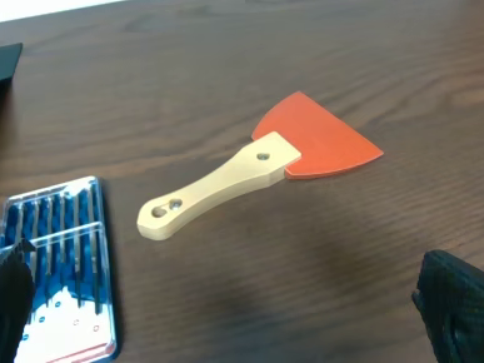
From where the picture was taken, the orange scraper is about 11.9 inches away.
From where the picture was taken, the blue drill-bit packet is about 10.4 inches away.
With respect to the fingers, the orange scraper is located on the right.
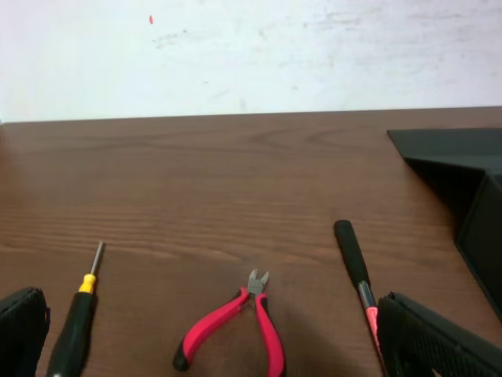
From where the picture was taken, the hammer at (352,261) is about 12.0 inches away.
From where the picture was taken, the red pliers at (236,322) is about 10.8 inches away.
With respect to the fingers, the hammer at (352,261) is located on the right.
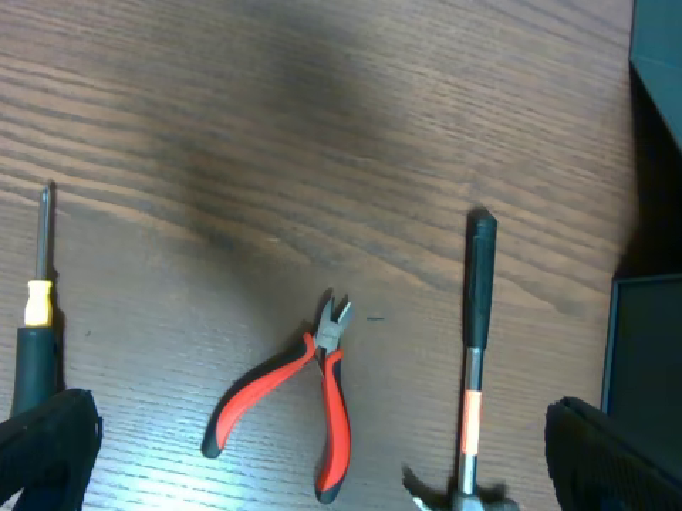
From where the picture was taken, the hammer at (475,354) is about 10.7 inches away.
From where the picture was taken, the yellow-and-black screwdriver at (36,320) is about 9.0 inches away.
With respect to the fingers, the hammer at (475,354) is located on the right.
